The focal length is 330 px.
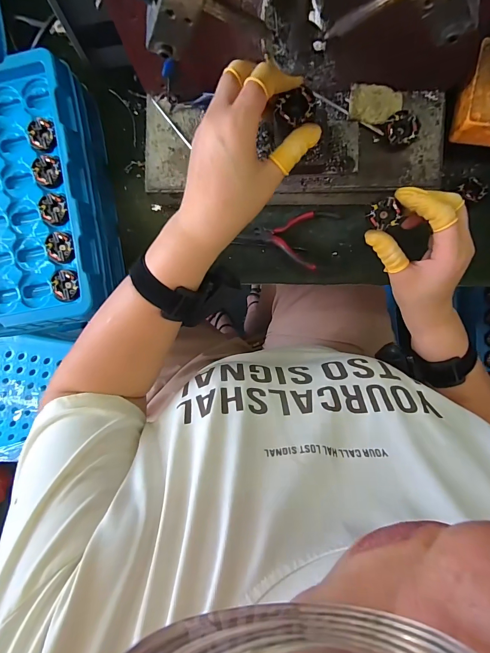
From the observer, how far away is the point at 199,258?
271mm

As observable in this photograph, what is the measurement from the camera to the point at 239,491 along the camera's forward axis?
213mm

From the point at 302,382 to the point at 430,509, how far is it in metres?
0.135

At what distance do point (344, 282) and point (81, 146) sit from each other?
319mm

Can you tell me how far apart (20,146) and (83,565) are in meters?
0.394

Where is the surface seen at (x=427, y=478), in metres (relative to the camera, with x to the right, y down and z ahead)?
(0.129, 0.107, 0.234)

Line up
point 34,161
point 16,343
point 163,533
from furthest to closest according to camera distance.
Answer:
point 16,343
point 34,161
point 163,533

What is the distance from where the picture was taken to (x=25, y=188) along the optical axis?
1.158ft

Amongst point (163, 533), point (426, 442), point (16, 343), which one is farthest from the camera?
point (16, 343)

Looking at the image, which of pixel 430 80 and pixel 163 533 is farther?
pixel 430 80

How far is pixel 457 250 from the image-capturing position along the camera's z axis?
285 mm

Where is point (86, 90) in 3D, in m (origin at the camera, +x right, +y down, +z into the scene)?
(-0.187, -0.279, 0.391)

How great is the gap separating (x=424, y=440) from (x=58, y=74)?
0.482 meters

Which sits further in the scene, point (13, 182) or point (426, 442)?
point (13, 182)

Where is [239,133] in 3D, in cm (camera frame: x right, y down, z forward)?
(-0.4, -13.5, 23.2)

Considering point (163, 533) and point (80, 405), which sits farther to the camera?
point (80, 405)

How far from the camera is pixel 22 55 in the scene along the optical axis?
0.334 meters

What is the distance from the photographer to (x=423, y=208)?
284 millimetres

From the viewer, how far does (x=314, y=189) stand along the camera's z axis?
33.4 cm

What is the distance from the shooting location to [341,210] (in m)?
0.380

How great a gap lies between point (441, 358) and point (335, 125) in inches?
10.27

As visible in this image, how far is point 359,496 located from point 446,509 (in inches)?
2.11

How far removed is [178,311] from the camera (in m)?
0.293
